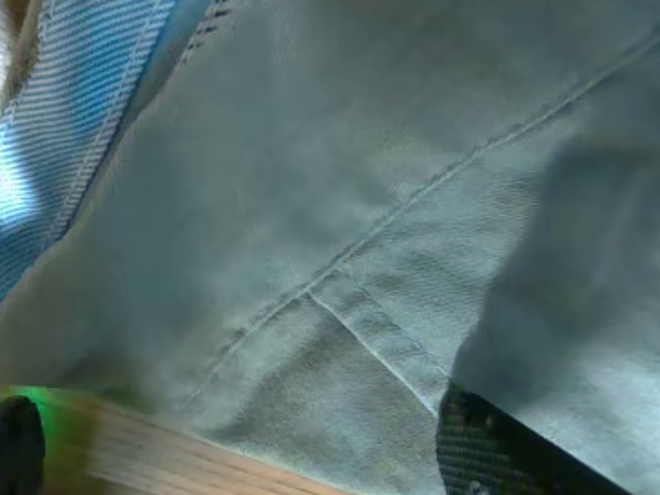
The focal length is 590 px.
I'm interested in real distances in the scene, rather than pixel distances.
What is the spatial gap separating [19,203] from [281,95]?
46 millimetres

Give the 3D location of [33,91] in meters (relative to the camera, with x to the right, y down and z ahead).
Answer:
(-0.042, -0.022, 0.077)

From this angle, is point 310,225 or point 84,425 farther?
point 84,425

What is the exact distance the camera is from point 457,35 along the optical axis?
80mm

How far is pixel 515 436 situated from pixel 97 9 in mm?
78

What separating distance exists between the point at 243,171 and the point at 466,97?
0.035m

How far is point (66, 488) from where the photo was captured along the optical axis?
163 millimetres

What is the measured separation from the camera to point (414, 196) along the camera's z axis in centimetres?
9.6

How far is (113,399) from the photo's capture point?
13.1 centimetres

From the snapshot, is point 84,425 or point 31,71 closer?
point 31,71

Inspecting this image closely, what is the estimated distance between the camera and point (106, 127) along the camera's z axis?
8.4 centimetres

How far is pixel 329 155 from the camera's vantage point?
91 millimetres

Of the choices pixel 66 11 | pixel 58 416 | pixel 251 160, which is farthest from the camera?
pixel 58 416

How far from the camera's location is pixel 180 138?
0.087 meters

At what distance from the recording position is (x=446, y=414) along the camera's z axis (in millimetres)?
99

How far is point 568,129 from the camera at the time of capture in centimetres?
9.0

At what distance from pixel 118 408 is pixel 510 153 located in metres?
0.103

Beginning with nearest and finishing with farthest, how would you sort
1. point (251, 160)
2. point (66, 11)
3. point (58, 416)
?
point (66, 11) < point (251, 160) < point (58, 416)

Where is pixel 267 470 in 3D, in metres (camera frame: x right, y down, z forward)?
(-0.018, 0.062, 0.166)

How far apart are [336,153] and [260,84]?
0.052 feet

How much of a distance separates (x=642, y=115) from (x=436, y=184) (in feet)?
0.096

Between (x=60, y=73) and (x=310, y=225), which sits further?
(x=310, y=225)

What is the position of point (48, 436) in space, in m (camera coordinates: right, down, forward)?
(-0.071, 0.048, 0.143)
